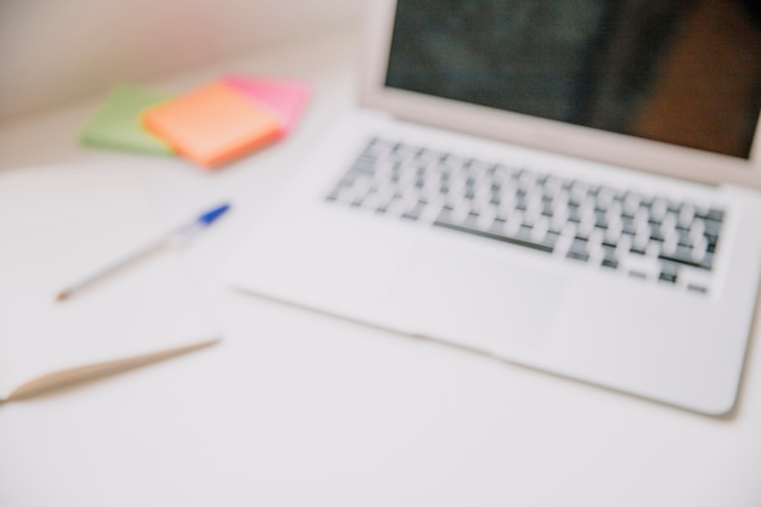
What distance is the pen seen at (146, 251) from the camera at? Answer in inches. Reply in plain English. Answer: The pen seen at (146, 251) appears at a camera distance of 31.5 inches.
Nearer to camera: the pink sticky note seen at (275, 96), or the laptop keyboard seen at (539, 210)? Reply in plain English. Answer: Depth-wise, of the pink sticky note seen at (275, 96) and the laptop keyboard seen at (539, 210), the nearer is the laptop keyboard.
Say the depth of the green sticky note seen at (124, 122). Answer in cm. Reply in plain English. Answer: The camera sees the green sticky note seen at (124, 122) at a depth of 90.8 centimeters.
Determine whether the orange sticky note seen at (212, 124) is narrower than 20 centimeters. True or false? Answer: true
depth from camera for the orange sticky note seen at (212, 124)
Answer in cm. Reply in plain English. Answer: The range from the camera to the orange sticky note seen at (212, 124) is 89.4 centimeters.
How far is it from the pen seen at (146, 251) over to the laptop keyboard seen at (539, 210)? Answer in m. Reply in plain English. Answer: A straight line from the pen seen at (146, 251) to the laptop keyboard seen at (539, 210) would be 0.261 meters long.
